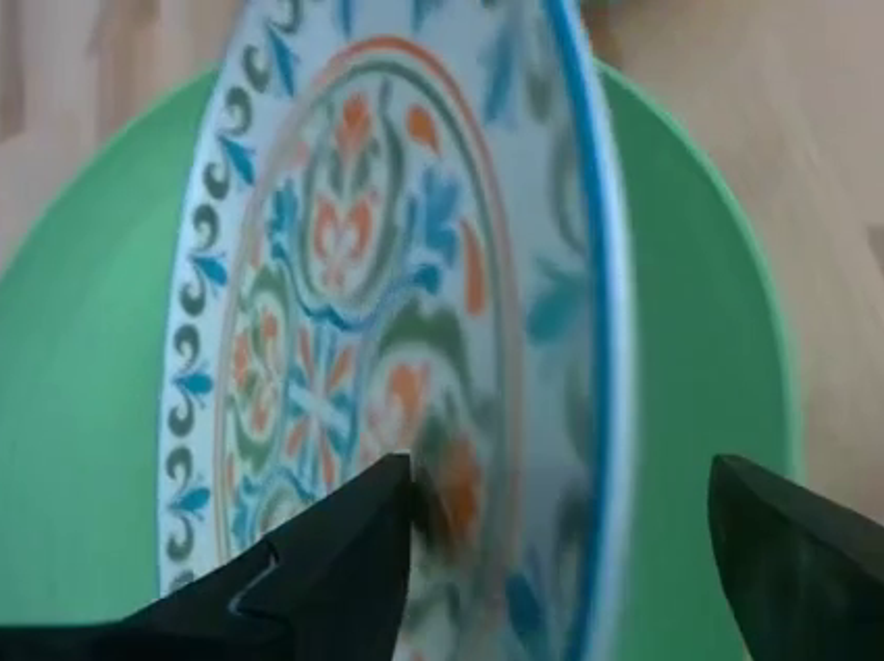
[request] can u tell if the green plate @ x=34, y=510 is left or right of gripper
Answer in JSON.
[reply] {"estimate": "left"}
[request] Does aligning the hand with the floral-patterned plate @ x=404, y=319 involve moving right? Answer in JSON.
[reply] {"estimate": false}
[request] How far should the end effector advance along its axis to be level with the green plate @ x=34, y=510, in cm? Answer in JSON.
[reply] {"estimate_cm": 9.1}
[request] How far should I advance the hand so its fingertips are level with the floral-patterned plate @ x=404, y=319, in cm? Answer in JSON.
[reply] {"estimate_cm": 1.5}
